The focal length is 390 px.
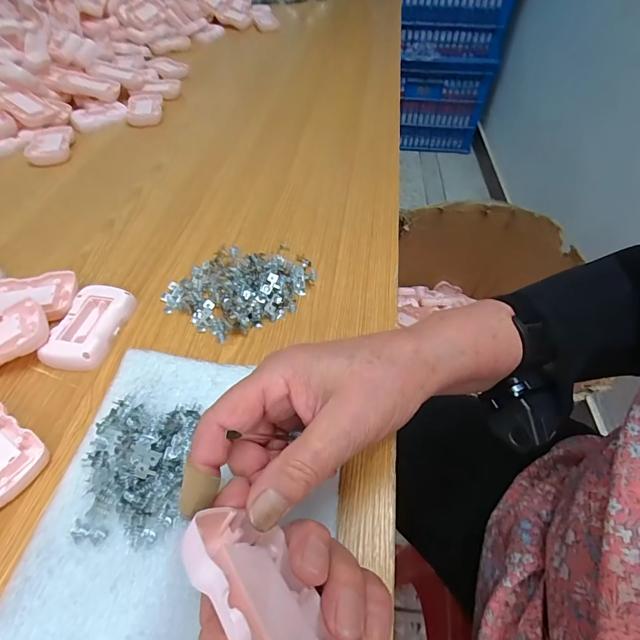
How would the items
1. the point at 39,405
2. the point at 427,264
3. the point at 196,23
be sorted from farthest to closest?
1. the point at 427,264
2. the point at 196,23
3. the point at 39,405

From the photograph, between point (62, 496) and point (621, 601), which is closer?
point (621, 601)

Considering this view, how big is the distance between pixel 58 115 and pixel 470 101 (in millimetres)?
1647

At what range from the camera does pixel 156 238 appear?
458 millimetres

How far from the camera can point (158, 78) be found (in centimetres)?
74.4

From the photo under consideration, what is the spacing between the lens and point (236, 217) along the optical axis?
0.478 meters

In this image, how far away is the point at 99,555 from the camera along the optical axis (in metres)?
0.238

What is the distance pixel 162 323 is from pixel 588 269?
37.5 cm

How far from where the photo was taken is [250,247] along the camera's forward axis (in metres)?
0.446

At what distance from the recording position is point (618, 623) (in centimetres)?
19.8

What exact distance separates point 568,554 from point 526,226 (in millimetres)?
995

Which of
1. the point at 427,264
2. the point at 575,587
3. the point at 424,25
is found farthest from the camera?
the point at 424,25

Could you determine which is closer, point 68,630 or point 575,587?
point 68,630

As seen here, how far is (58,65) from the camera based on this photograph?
2.327ft

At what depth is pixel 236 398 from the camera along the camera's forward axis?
0.195m

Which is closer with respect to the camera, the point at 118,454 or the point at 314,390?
the point at 314,390

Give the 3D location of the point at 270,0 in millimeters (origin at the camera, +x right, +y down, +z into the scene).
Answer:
(-144, -931, 1141)

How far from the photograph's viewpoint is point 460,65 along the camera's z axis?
159.5cm

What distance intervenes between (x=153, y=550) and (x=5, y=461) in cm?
12.6

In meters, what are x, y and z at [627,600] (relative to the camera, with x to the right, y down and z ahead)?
(0.155, 0.141, 0.197)

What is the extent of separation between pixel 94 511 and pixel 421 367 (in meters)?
0.224

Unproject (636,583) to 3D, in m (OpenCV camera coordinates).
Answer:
(0.158, 0.132, 0.196)

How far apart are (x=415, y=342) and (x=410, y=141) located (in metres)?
1.959
